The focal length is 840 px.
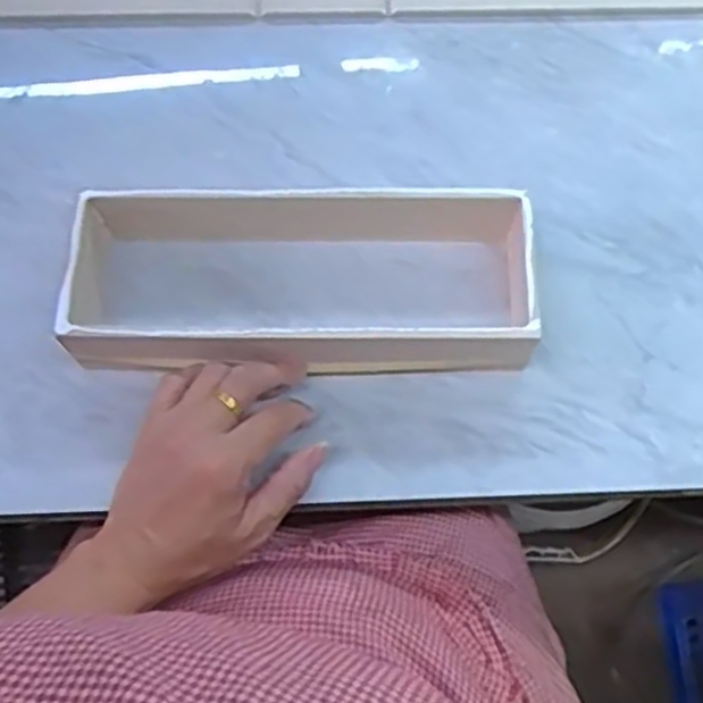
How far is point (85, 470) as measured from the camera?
20.16 inches

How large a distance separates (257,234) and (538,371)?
0.21 meters

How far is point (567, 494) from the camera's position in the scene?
1.669 feet

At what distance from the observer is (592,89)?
0.62 metres

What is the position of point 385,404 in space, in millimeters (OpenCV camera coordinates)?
(22, 33, 528)

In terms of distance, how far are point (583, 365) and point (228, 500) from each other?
24.1 centimetres

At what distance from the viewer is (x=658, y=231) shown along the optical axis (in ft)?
1.89

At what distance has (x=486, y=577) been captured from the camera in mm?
562

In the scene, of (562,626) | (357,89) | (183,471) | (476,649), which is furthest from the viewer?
(562,626)

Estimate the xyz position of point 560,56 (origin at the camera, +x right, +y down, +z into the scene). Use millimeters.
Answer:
(160, -226, 628)

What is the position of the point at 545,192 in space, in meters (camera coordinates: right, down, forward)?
(0.138, -0.113, 0.587)

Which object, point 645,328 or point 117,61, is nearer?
point 645,328

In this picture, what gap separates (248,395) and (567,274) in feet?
0.76

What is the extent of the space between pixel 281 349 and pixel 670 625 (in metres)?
0.84

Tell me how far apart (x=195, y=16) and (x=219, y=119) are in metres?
0.10

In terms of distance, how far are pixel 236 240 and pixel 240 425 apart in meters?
0.15

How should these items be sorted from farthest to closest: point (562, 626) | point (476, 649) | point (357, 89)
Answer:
point (562, 626) → point (357, 89) → point (476, 649)

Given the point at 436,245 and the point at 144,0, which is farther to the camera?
the point at 144,0

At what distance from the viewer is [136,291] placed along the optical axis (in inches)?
21.62

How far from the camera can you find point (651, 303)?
1.818 feet

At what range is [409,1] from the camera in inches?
25.38

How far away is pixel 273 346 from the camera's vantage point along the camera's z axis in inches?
19.43
